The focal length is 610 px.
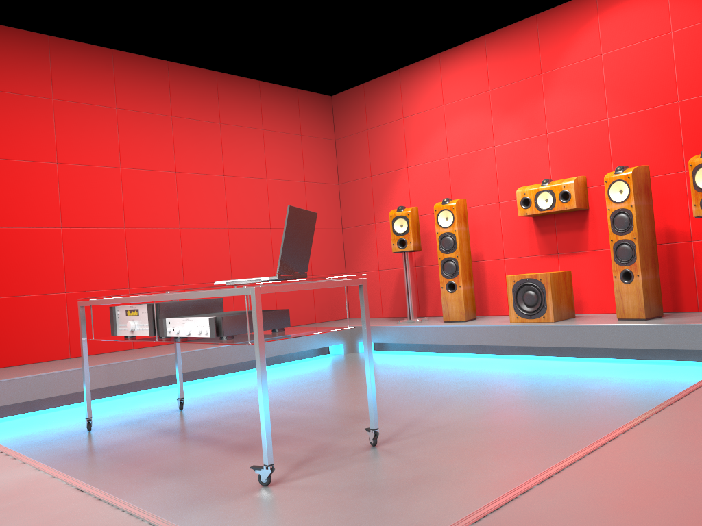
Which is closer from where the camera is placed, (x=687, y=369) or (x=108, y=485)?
(x=108, y=485)

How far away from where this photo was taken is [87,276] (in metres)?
4.77

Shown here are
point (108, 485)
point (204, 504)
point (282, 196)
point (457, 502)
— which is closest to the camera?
point (457, 502)

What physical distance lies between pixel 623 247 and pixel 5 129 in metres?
4.45

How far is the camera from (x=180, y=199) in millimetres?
5389

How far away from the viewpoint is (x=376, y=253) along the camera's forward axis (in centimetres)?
642

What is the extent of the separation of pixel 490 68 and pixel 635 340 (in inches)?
109

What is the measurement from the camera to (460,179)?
18.5ft

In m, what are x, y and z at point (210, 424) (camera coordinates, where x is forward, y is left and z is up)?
(3.08, 0.71, -0.82)

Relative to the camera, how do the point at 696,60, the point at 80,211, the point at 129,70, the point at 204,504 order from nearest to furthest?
the point at 204,504
the point at 696,60
the point at 80,211
the point at 129,70

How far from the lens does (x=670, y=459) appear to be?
49.2 inches

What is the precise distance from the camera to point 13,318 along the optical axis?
14.4 ft

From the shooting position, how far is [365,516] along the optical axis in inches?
67.9

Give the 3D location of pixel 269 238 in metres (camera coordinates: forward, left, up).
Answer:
(6.05, 0.81, 0.24)

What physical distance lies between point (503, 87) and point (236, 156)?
8.35 ft

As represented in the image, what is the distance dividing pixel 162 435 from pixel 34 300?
218 cm

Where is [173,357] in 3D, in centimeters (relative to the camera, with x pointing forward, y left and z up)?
(436, 127, -68)

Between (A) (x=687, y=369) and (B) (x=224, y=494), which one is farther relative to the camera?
(A) (x=687, y=369)

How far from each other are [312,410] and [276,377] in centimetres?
131

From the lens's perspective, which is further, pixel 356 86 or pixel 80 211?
pixel 356 86

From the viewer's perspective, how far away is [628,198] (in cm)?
406

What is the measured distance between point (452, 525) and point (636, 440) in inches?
24.8

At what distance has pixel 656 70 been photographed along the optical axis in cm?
441
